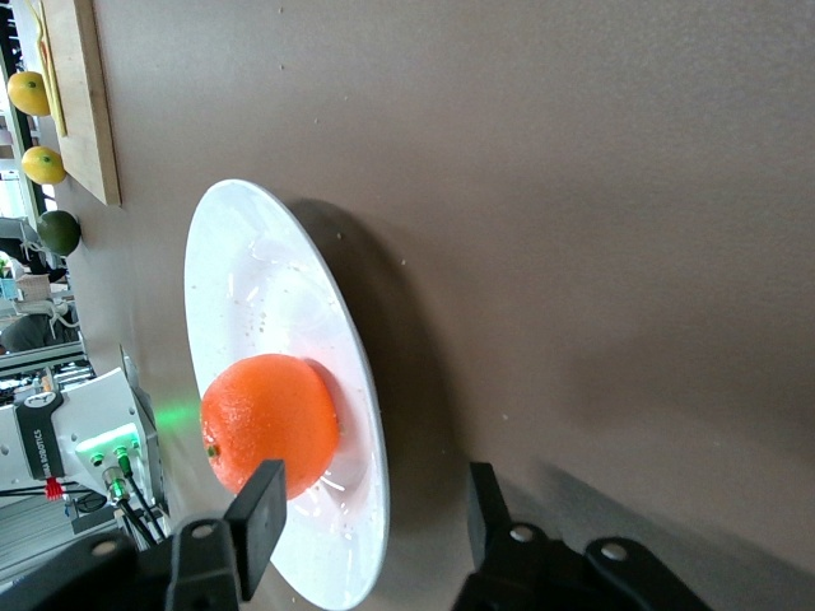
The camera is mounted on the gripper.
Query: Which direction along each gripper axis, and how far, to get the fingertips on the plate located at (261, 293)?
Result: left: 7.4 cm / up: 5.4 cm / forward: 12.6 cm
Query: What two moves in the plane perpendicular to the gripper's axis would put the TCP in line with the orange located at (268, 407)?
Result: left: 5.3 cm / up: 0.7 cm
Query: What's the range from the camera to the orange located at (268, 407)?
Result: 22.3 cm
